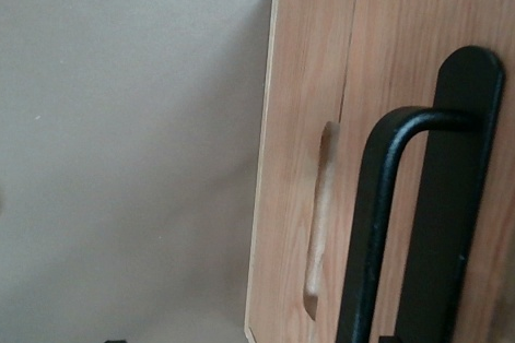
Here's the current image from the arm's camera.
**Question:** What's the move from fingertips to the handle at (367, 270), per gripper axis?
(A) 4.0 centimetres right, 3.0 centimetres up, 2.1 centimetres back
(B) 4.0 centimetres right, 3.0 centimetres down, 2.1 centimetres back
(C) 4.0 centimetres left, 3.0 centimetres down, 2.1 centimetres back
(D) 4.0 centimetres left, 3.0 centimetres up, 2.1 centimetres back
**Answer:** A

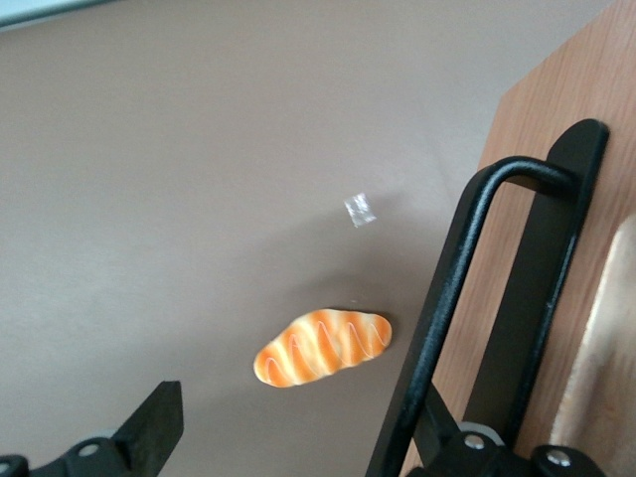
**Question:** What's the move from fingertips to the handle bar at (447, 288), per gripper axis?
(A) 5.0 centimetres right, 4.6 centimetres up, 4.0 centimetres back
(B) 5.0 centimetres left, 4.6 centimetres up, 4.0 centimetres back
(C) 5.0 centimetres right, 4.6 centimetres down, 4.0 centimetres back
(D) 5.0 centimetres left, 4.6 centimetres down, 4.0 centimetres back
**Answer:** A

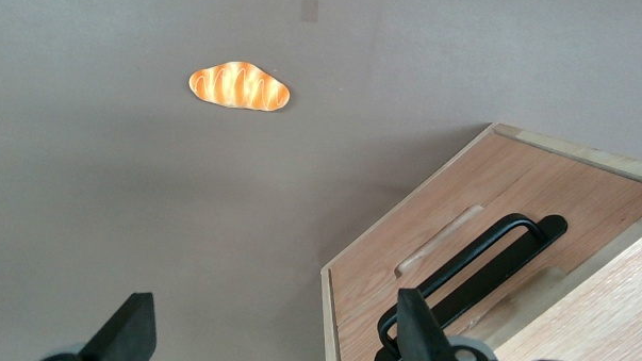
**Question:** What's the move from fingertips to the bread roll at (237, 86), per gripper axis?
(A) 7.4 centimetres right, 6.5 centimetres up, 40.4 centimetres forward
(B) 7.4 centimetres right, 6.5 centimetres down, 40.4 centimetres forward
(C) 7.4 centimetres left, 6.5 centimetres up, 40.4 centimetres forward
(D) 7.4 centimetres left, 6.5 centimetres down, 40.4 centimetres forward
**Answer:** C

